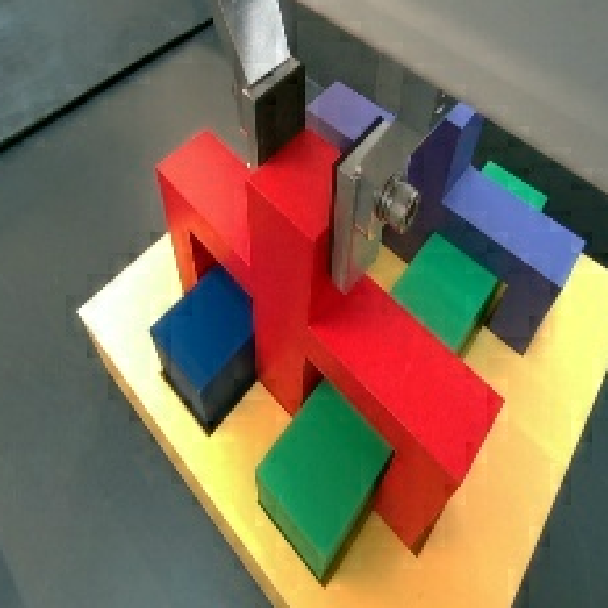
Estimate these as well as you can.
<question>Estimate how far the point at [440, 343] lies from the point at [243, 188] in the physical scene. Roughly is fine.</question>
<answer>9 cm</answer>
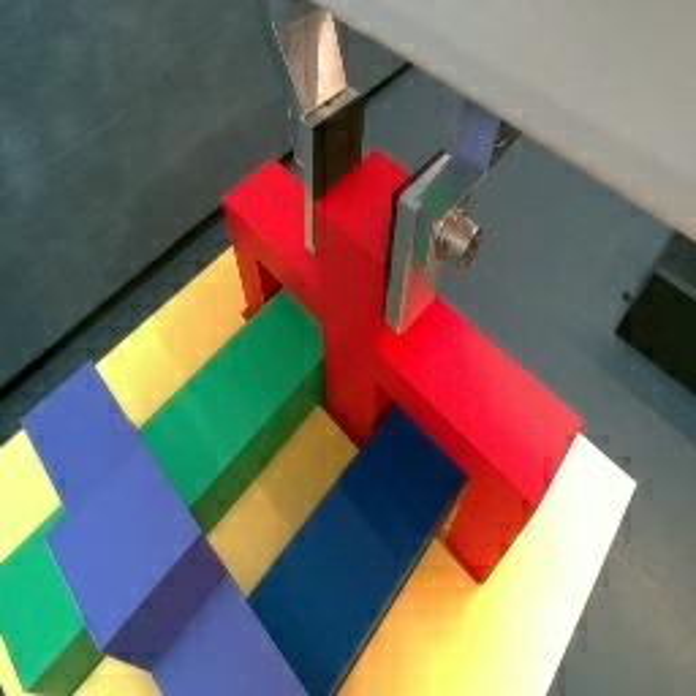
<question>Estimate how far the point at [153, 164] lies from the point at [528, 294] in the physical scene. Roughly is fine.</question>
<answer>29 cm</answer>
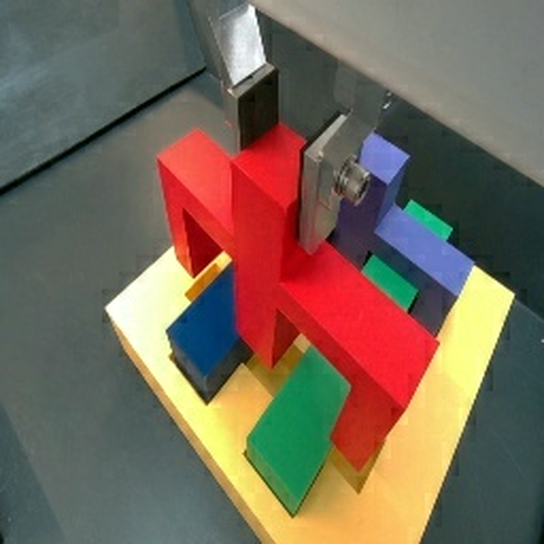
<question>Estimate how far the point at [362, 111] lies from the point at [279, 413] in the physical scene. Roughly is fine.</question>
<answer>13 cm</answer>
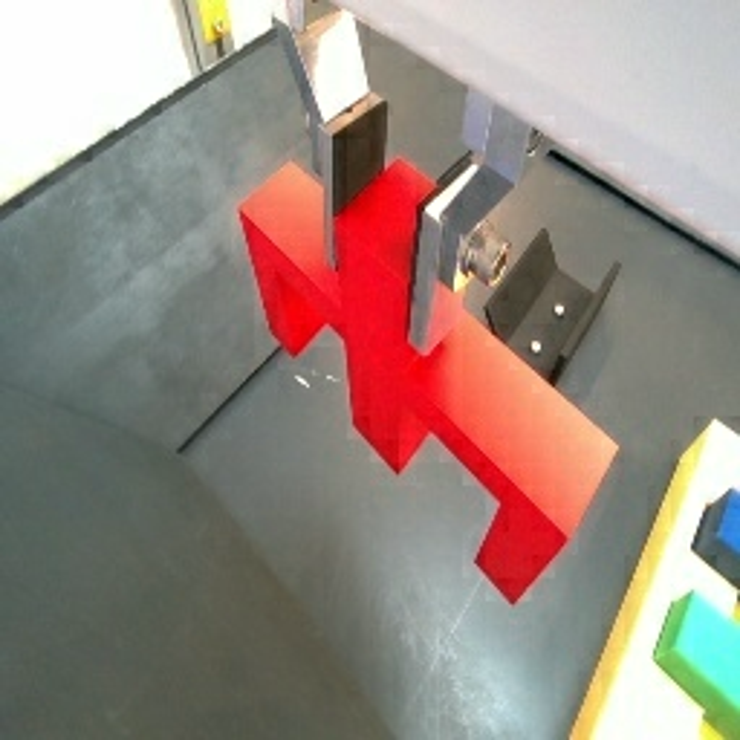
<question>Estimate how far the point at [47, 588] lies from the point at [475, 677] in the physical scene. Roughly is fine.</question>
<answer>29 cm</answer>
